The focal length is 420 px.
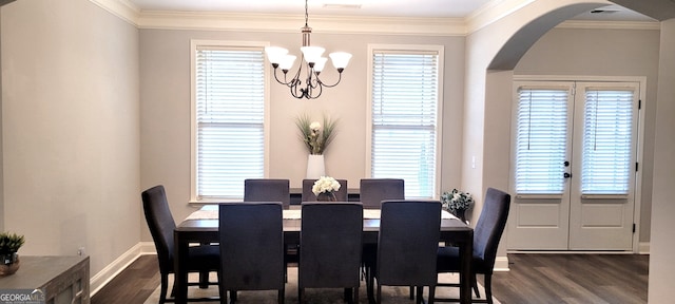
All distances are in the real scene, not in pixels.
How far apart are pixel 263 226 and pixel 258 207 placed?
13 cm

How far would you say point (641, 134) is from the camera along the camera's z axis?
4.91 metres

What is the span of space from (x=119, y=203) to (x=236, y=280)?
1977mm

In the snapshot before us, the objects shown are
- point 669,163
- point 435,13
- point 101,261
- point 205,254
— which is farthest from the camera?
point 435,13

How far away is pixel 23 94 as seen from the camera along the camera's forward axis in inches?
103

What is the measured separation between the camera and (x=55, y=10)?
9.88ft

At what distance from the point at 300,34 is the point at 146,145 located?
2.12m

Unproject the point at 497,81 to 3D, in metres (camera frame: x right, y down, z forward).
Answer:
(1.60, -0.70, 4.24)

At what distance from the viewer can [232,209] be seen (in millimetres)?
2752

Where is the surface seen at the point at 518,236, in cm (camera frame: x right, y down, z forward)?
(213, 100, 500)

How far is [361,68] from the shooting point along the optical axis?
484 cm

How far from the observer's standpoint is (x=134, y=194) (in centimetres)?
457

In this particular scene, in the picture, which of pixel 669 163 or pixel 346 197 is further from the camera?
pixel 346 197

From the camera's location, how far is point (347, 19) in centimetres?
473

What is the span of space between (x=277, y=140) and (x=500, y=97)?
95.3 inches

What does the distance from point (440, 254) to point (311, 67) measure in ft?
5.74

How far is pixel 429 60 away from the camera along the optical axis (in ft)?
16.1

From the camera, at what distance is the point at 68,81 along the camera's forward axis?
3.16m

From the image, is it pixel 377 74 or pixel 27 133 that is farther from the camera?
pixel 377 74

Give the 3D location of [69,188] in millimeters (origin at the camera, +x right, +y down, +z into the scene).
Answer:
(-2004, 272, 3168)

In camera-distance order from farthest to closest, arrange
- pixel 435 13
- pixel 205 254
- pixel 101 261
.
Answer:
pixel 435 13
pixel 101 261
pixel 205 254

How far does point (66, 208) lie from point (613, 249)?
566 centimetres

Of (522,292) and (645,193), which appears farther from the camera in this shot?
(645,193)
